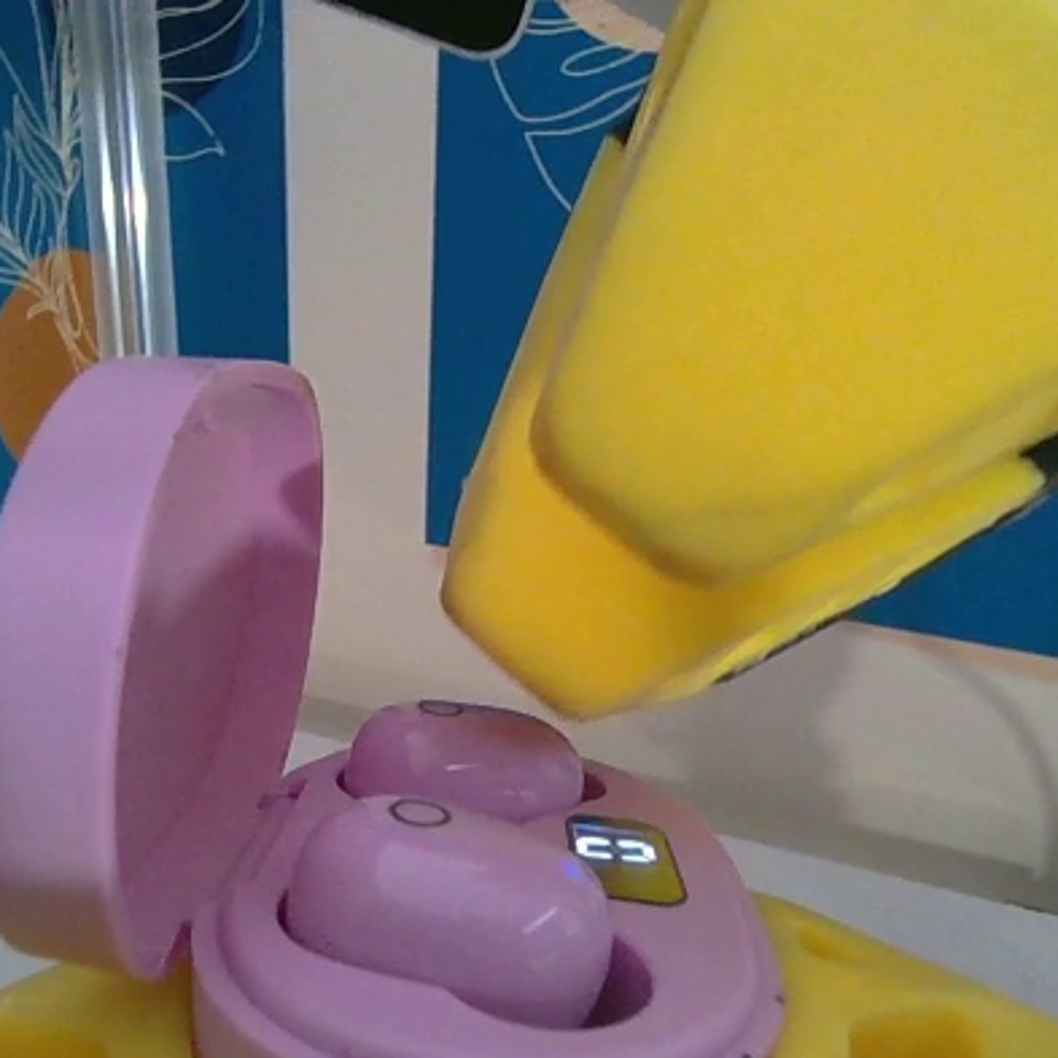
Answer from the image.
Prompt: If I add a logo on one half, which half makes it overlap the part of the pink charging case near column 138, row 819, right or left?
Response: left

Prompt: Drag the pink charging case near column 138, row 819 horizontally toward the nearest side edge of the frame. Which of its sides is at the front, left or right?
Response: left

